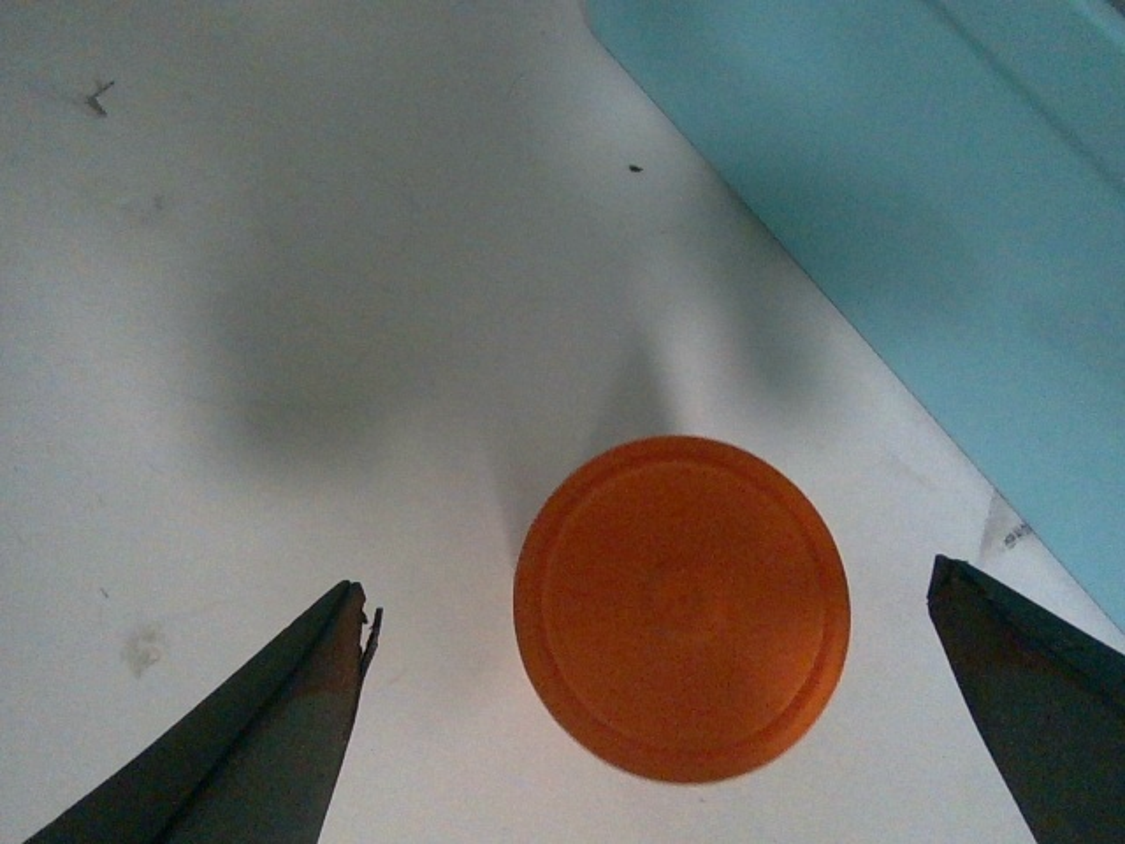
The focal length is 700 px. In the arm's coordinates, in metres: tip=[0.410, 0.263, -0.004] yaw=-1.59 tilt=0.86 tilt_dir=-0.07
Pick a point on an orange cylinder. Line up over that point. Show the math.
Orange cylinder: pixel (682, 609)
Spot straight below the gripper: (618, 587)
Gap right in the picture: about 0.007 m
Gap up in the picture: about -0.004 m
Picture right, in the arm's axes = (cos(yaw), sin(yaw)) = (cos(-1.59), sin(-1.59)) = (-0.019, -1.000)
Picture up, in the arm's axes = (-sin(yaw), cos(yaw)) = (1.000, -0.019)
Move = gap right * picture right + gap up * picture up = 0.007 * (-0.019, -1.000) + (-0.004) * (1.000, -0.019) = (-0.004, -0.007) m
Target = tip + move = (0.410, 0.263) + (-0.004, -0.007) = (0.406, 0.256) m
Distance to move = sqrt((-0.004)^2 + (-0.007)^2) = 0.008 m
Already lined up (within 0.02 m)? 0.008 < 0.02, so yes
